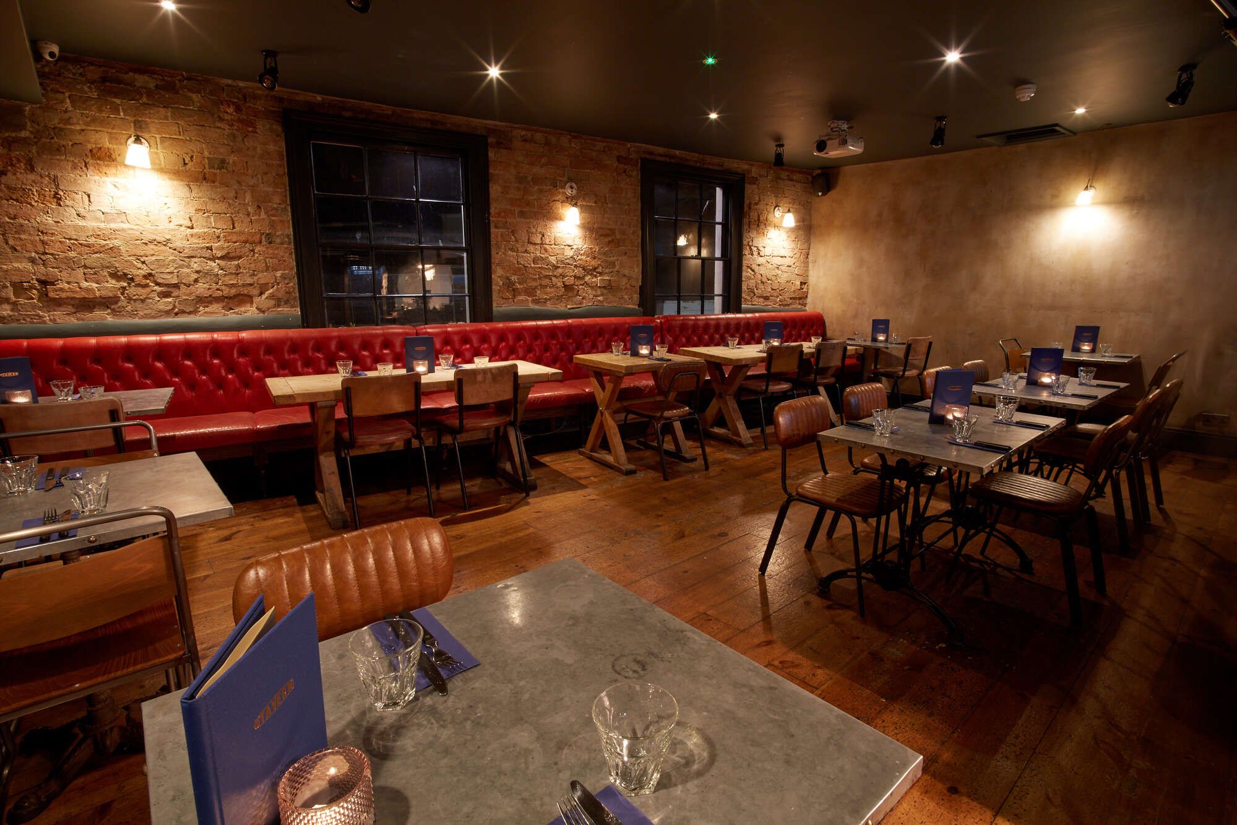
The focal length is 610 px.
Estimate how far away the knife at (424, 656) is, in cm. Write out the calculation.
Edge pixels: (388, 614), (447, 694)
True size across the line of sight ~ 17.4 cm
Apparent size = sqrt((447 - 388)**2 + (694 - 614)**2) = 99 px
Depth = focal length * true size / apparent size = 610 * 17.4 / 99 = 107.2 cm
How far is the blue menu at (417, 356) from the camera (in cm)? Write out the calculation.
Edge pixels: (419, 335), (419, 371)
True size across the line of sight ~ 23.4 cm
Apparent size = 371 - 335 = 36 px
Depth = focal length * true size / apparent size = 610 * 23.4 / 36 = 396.5 cm
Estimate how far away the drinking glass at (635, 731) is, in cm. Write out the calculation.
Edge pixels: (633, 681), (633, 795)
True size across the line of sight ~ 16.4 cm
Apparent size = 795 - 681 = 114 px
Depth = focal length * true size / apparent size = 610 * 16.4 / 114 = 87.8 cm
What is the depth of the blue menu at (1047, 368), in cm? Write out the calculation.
Edge pixels: (1045, 347), (1045, 386)
True size across the line of sight ~ 26.0 cm
Apparent size = 386 - 347 = 39 px
Depth = focal length * true size / apparent size = 610 * 26.0 / 39 = 406.7 cm
